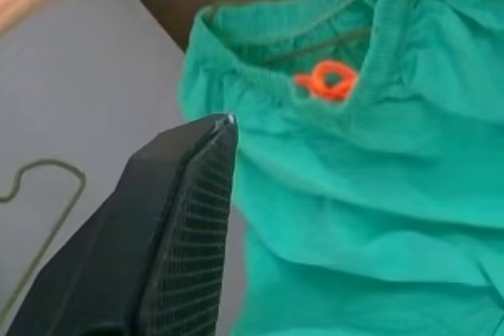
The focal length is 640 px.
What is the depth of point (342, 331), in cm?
39.2
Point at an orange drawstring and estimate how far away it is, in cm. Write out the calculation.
Location: (329, 80)
Edges: (295, 81), (355, 81)
Apparent size = 355 - 295 = 60 px
True size ≈ 3.6 cm
Depth = focal length · true size / apparent size = 640 · 3.6 / 60 = 38.4 cm
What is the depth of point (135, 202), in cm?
7.5
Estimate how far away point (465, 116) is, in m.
0.352
